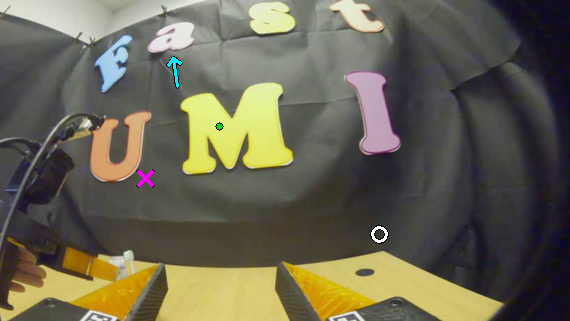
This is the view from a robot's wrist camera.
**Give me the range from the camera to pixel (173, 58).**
826 mm.

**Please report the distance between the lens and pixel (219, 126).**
734 mm.

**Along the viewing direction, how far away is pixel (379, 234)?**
644 mm.

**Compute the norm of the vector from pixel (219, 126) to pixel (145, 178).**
346 mm.

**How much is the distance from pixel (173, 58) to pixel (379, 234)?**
1133 mm.

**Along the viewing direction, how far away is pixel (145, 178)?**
696 mm.

